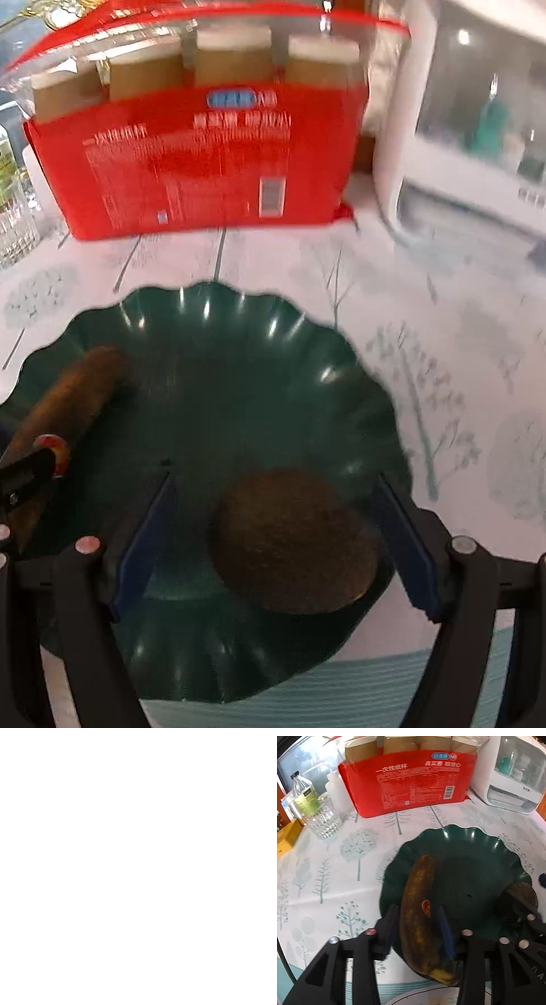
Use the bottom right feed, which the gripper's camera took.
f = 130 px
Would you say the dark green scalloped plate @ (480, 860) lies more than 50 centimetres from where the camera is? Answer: No
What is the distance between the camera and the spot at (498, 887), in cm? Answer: Somewhere near 16.2 centimetres.
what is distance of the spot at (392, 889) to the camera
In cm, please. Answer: Maybe 15.7 centimetres.
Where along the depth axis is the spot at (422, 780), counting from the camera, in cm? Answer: The depth is 20.4 centimetres.
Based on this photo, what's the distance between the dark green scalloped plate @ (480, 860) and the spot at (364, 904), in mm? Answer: Estimated: 193 millimetres.
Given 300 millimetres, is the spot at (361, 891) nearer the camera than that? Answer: Yes
